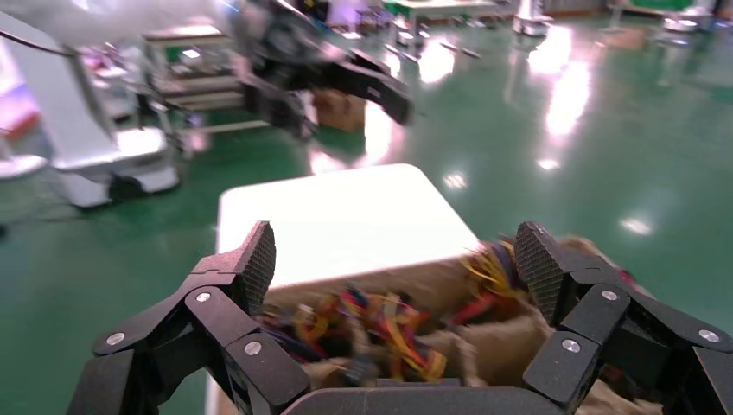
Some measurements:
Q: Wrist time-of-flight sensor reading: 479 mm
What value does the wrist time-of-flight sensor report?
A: 479 mm
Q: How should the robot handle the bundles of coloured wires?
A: It should grip one bundle gently and lift it slowly so the wires don't snag or get pulled loose.
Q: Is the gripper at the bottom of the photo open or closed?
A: Open
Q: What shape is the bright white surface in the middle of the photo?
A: It is a flat rectangle with rounded corners.
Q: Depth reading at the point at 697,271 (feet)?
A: 5.6 ft
